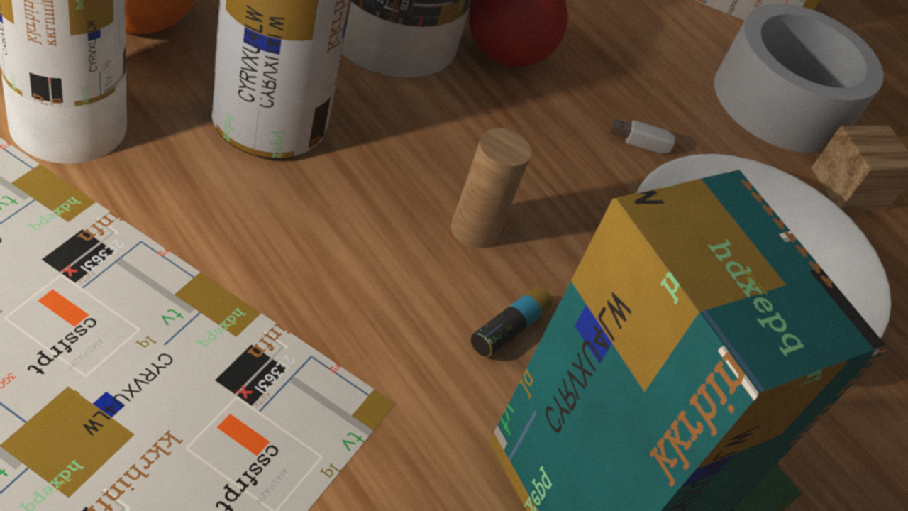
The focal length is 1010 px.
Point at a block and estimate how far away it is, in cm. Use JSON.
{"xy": [863, 167], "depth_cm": 63.0}
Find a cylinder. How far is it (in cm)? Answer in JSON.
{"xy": [490, 187], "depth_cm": 52.3}
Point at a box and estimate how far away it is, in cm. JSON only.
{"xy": [680, 358], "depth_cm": 34.0}
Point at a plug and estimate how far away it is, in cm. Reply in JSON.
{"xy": [643, 135], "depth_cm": 63.9}
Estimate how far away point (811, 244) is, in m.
0.613
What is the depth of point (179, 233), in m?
0.518
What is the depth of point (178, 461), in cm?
43.8
